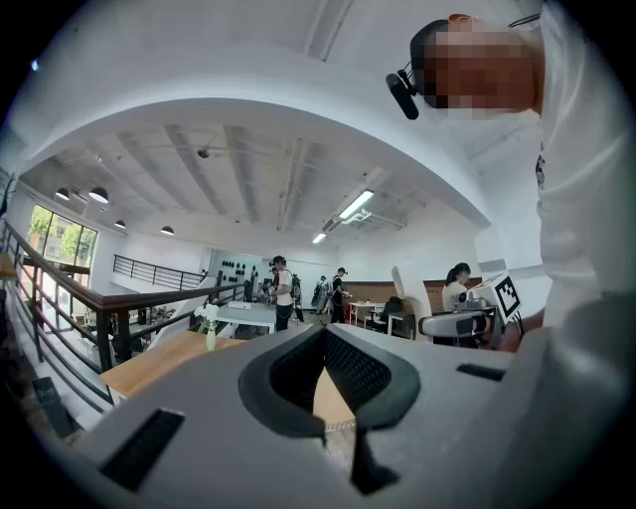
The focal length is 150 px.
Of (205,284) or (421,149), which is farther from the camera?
(205,284)

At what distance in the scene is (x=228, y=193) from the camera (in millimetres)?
4327

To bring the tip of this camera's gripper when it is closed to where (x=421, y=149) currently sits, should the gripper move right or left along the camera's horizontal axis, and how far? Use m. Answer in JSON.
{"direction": "right", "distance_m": 0.872}

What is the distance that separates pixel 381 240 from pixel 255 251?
491.5 centimetres

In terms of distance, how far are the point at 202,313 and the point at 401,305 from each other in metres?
3.71

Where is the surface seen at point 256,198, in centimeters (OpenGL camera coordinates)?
(-198.5, 166.4, -437.1)

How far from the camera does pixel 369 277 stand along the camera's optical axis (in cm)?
450.4

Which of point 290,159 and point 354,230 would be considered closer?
point 290,159

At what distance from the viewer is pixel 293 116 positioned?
2.345 feet

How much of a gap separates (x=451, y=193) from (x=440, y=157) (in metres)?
0.39

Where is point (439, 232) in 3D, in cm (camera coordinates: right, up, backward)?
(239.2, 38.0, -252.3)

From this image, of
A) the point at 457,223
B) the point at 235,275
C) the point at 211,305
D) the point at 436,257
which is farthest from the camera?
the point at 235,275

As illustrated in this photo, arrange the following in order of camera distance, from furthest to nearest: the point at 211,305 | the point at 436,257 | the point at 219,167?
the point at 219,167 → the point at 436,257 → the point at 211,305

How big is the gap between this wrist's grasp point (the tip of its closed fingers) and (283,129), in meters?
1.12

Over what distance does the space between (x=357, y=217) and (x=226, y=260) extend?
19.657 ft

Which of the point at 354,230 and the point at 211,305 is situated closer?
the point at 211,305

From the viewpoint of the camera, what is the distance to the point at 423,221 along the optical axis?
9.507ft

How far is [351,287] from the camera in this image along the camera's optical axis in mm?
5380

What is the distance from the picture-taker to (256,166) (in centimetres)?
303.5

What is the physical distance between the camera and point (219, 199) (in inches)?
186.50

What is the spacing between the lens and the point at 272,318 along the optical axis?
1.75 meters

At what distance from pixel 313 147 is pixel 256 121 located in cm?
191.7

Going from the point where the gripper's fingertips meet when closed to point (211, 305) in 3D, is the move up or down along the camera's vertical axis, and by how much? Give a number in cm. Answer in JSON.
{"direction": "down", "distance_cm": 27.4}

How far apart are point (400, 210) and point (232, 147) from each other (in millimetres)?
3981

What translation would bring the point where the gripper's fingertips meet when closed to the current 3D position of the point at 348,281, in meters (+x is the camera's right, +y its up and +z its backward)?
(1.070, -1.120, -5.474)

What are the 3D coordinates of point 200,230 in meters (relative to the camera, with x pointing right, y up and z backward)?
(-5.260, 0.922, -5.537)

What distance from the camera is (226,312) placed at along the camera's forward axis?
1.64m
